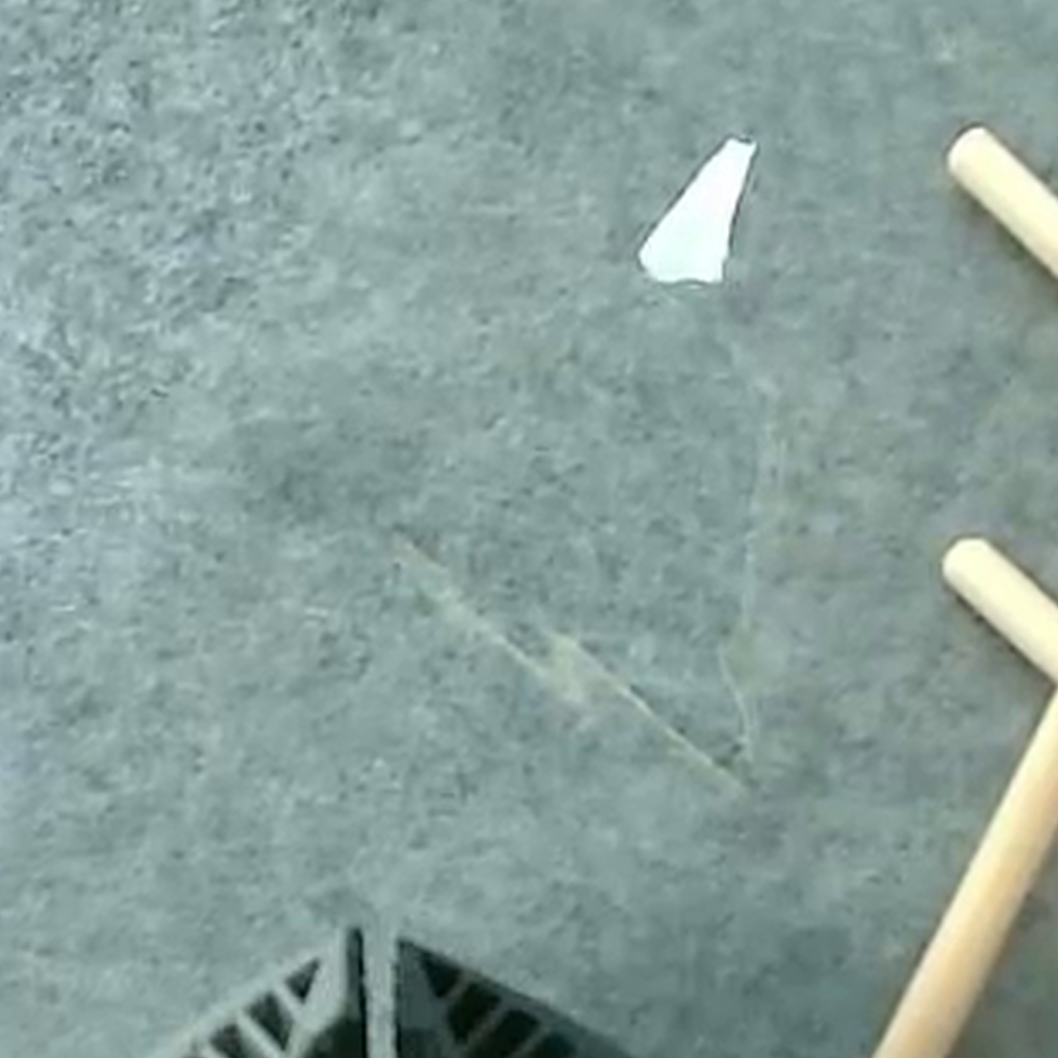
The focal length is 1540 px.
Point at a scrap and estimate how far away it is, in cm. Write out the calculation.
Pixel: (700, 215)
Edges: (676, 284), (707, 162)
Apparent size = sqrt((707 - 676)**2 + (284 - 162)**2) = 126 px
Real size ~ 1.2 cm
Depth = focal length * real size / apparent size = 1540 * 1.2 / 126 = 14.7 cm
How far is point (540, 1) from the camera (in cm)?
15.3
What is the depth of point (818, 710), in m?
0.141
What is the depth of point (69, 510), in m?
0.151
